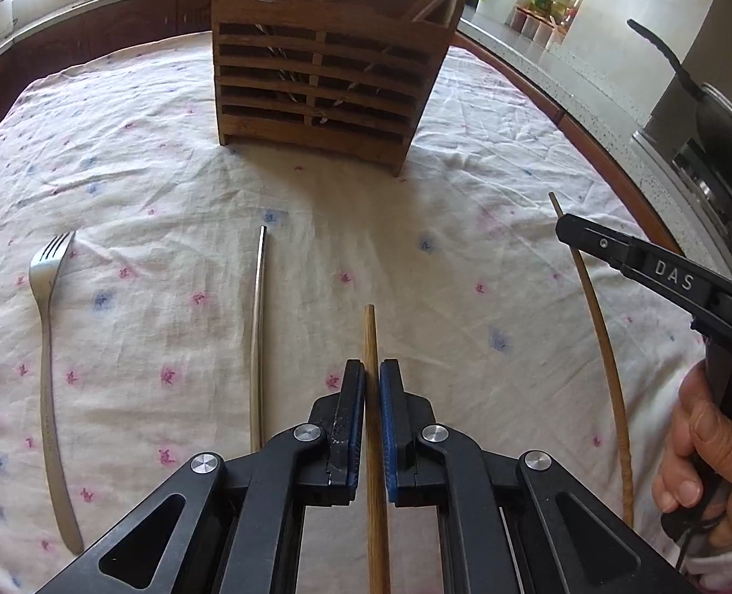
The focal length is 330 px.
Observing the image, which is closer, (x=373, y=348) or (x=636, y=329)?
(x=373, y=348)

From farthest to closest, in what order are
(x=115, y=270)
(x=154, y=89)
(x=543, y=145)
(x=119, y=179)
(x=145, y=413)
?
1. (x=543, y=145)
2. (x=154, y=89)
3. (x=119, y=179)
4. (x=115, y=270)
5. (x=145, y=413)

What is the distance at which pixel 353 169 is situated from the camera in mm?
224

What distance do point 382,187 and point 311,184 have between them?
48 millimetres

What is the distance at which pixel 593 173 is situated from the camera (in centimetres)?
32.8

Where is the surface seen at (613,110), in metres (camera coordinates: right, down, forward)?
(0.488, -0.362, 0.446)

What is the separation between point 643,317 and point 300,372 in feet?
0.938

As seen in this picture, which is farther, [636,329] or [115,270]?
[636,329]

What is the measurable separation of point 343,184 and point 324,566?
21.6 cm

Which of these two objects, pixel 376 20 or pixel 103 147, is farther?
pixel 103 147

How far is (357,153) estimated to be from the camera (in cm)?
22.1

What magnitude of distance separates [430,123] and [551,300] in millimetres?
201

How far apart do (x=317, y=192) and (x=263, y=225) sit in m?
0.043

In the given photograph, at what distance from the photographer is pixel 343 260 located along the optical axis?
182 mm

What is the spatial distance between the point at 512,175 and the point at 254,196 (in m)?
0.225

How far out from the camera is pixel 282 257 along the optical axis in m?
0.175

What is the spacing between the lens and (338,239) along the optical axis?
189mm

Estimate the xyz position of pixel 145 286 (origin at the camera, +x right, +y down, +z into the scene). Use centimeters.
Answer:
(-11.4, -0.4, 14.7)

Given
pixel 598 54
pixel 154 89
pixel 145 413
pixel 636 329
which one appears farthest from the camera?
pixel 598 54

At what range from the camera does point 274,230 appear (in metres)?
0.183

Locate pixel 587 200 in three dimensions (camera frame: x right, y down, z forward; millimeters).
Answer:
(237, -101, 291)

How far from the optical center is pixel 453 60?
0.426 metres

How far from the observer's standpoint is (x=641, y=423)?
164 millimetres
